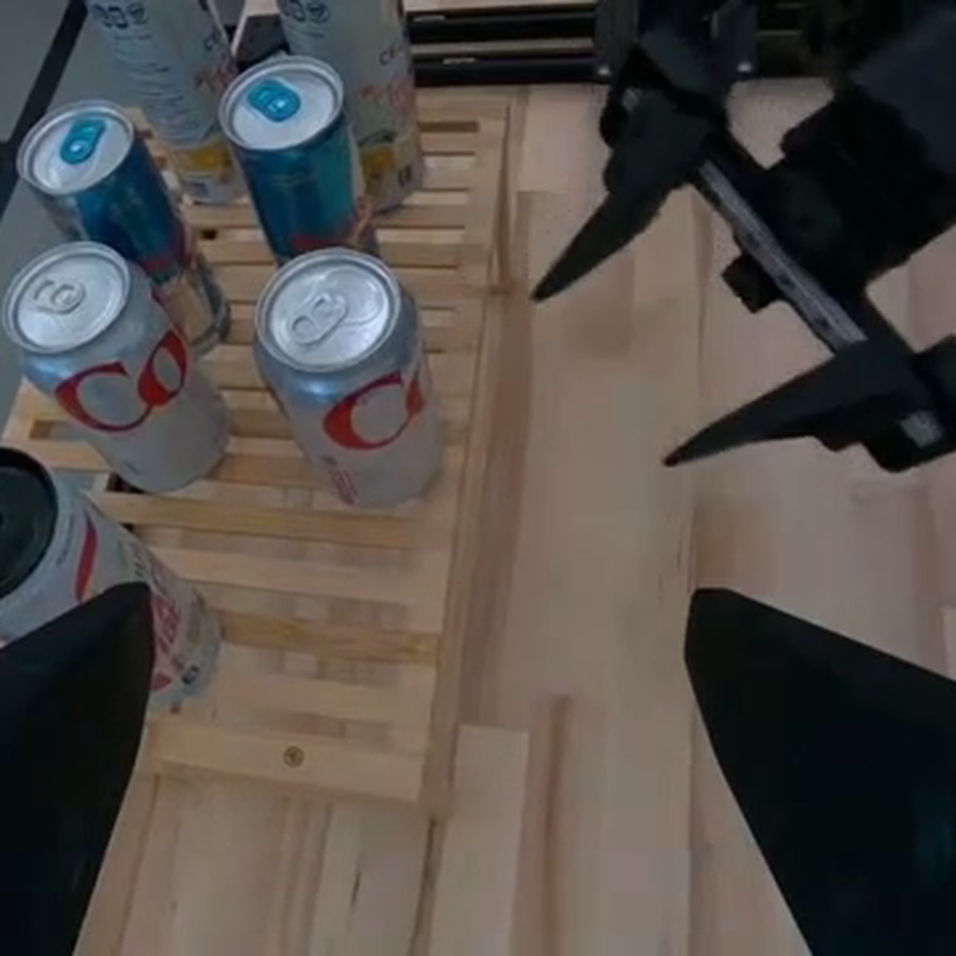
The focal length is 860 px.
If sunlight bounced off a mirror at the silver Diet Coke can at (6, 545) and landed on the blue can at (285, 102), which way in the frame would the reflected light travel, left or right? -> right
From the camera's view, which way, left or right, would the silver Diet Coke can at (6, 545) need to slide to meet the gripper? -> right
